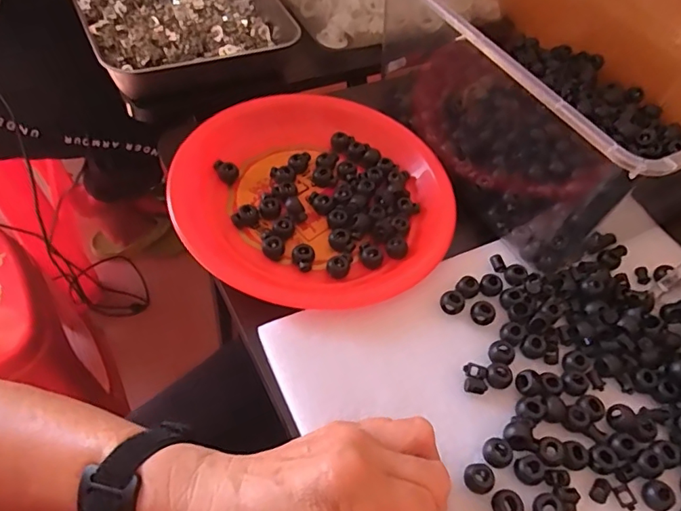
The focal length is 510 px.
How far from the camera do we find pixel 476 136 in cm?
46.4

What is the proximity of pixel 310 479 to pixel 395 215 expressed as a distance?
0.24 meters

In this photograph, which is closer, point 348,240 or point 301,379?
point 301,379

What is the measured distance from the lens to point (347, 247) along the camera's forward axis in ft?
1.33

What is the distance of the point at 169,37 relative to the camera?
1.652ft

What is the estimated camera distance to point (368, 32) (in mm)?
587

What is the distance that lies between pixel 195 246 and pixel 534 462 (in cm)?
26.8

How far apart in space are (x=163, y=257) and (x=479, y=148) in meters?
0.96

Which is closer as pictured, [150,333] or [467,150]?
[467,150]

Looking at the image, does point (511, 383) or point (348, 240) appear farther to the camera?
point (348, 240)

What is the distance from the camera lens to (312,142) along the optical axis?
477mm

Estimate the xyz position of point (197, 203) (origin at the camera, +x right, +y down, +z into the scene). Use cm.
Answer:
(-11.5, -4.2, 41.1)

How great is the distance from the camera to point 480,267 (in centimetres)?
41.2

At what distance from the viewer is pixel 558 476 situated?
319 mm

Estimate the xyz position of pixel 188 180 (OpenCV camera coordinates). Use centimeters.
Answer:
(-12.5, -6.2, 42.1)

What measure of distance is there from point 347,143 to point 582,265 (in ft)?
0.75

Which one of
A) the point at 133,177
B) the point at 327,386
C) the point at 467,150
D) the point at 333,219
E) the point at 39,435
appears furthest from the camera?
the point at 133,177

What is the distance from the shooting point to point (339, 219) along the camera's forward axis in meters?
0.42

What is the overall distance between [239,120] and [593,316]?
337mm

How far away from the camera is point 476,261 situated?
41.6 cm

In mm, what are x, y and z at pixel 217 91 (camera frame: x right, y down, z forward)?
(-127, -169, 526)

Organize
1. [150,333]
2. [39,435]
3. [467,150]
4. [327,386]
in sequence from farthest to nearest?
[150,333]
[467,150]
[327,386]
[39,435]

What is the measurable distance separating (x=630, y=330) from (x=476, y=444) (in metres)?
0.14
